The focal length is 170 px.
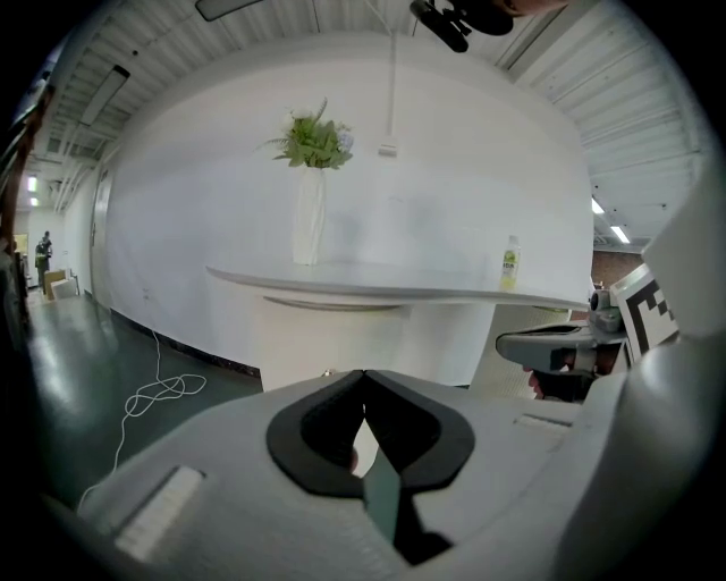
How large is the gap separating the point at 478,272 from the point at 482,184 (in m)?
0.47

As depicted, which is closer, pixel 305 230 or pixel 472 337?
pixel 305 230

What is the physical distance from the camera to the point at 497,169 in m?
0.69

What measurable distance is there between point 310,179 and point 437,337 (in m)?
0.88

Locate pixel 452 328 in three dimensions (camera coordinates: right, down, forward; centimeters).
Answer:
(47.4, 20.5, 83.5)

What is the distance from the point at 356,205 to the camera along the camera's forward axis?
2.414 feet

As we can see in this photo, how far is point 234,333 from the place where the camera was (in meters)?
0.84

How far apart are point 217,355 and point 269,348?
0.99 meters

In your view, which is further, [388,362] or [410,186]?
[410,186]

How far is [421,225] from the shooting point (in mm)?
751

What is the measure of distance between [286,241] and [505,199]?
1.18 m

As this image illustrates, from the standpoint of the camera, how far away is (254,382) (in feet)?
2.78

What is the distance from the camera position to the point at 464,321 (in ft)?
2.72

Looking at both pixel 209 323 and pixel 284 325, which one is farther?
pixel 209 323

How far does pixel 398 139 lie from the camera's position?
673mm

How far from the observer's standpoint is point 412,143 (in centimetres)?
67.7

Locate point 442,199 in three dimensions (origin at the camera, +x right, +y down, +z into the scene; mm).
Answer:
(388, -438, 727)

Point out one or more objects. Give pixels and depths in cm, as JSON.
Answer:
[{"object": "white rounded cabinet", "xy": [330, 335], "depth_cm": 25.8}]
